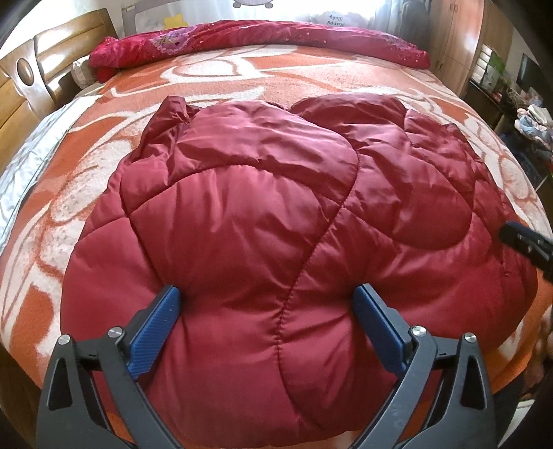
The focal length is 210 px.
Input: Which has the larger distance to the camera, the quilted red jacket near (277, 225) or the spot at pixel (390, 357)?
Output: the quilted red jacket near (277, 225)
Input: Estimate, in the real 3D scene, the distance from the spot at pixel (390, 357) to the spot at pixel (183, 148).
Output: 18.4cm
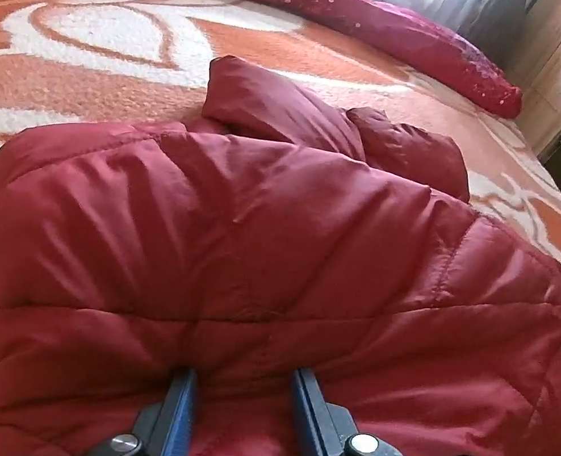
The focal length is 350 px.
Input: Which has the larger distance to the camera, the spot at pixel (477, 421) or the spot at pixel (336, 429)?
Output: the spot at pixel (477, 421)
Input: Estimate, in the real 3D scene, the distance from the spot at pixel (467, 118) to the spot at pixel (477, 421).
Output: 75.6cm
